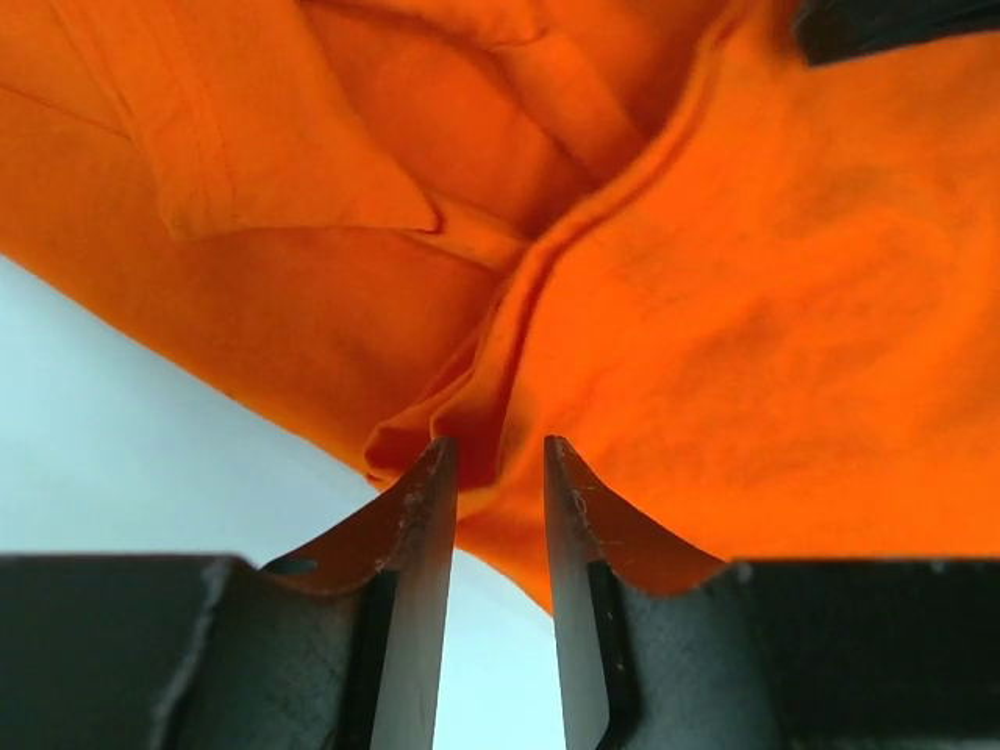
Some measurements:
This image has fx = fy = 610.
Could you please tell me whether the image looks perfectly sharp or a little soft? A little soft.
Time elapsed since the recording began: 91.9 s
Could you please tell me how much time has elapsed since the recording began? 91.9 s
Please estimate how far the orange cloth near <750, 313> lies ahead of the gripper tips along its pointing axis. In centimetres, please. About 4.1 cm
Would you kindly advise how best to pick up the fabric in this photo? Pinch a raised fold of the fabric gently between the fingers, then lift it slowly.
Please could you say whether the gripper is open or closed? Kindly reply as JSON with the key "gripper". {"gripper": "open"}
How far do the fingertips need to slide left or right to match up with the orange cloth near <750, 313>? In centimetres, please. Right 7.1 cm
